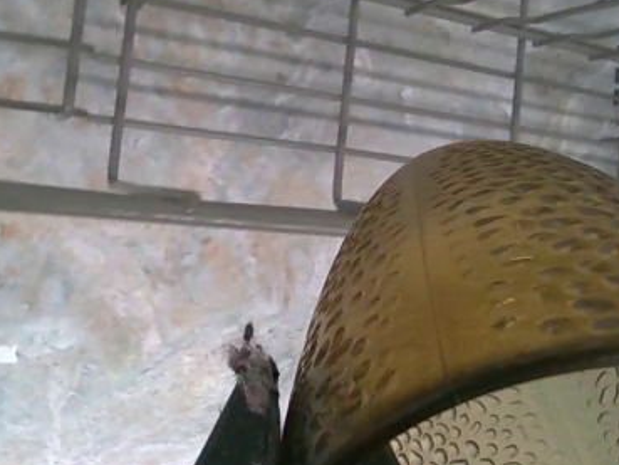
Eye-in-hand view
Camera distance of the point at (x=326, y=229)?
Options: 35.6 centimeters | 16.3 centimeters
35.6 centimeters
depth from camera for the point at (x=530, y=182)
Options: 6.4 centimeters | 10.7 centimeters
10.7 centimeters
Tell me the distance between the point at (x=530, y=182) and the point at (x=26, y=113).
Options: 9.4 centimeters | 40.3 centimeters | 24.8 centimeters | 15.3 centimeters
24.8 centimeters
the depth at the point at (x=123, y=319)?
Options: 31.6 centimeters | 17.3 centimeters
31.6 centimeters
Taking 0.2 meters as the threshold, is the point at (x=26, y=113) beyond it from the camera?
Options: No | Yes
Yes
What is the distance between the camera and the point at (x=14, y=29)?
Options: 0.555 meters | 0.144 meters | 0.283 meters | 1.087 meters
0.283 meters
